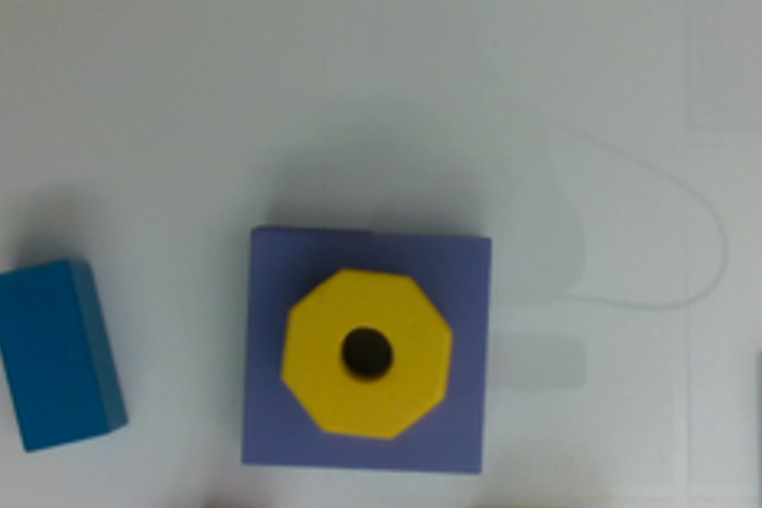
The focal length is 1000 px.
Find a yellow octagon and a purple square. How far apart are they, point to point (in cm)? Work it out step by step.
Yellow octagon: at (369, 346), depth: about 32.1 cm
Purple square: at (291, 262), depth: about 33.2 cm
Gap across the image: about 3.8 cm
Depth gap = 33.2 - 32.1 = 1.1 cm
Distance = sqrt(gap across the image^2 + depth gap^2) = sqrt(3.8^2 + 1.1^2) = 4.0 cm
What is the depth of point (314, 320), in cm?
30.2
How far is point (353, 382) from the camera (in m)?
0.302
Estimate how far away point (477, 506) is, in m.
0.361
